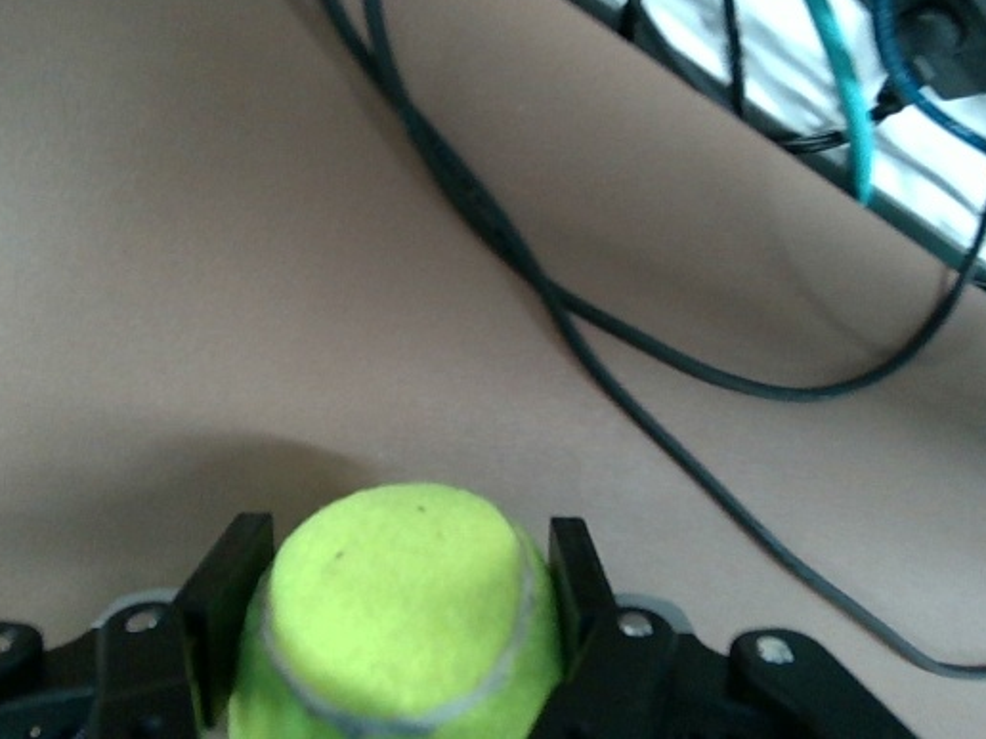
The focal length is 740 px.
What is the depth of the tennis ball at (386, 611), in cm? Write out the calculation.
True size ≈ 5.2 cm
Opposite edges: (249, 611), (555, 611)
Size in the image = 555 - 249 = 306 px
Distance = focal length × true size / size in the image = 740 × 5.2 / 306 = 12.6 cm
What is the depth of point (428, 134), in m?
0.193
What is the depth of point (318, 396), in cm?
17.6
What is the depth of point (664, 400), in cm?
22.3
